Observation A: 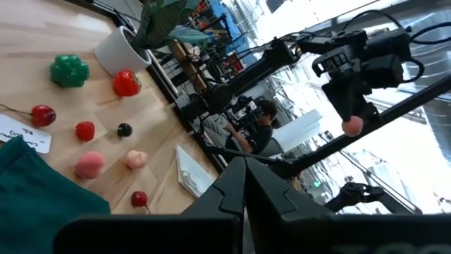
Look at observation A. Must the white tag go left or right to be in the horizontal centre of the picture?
Right
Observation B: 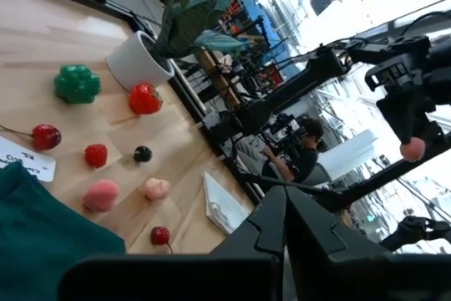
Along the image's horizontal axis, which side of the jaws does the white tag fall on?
Left
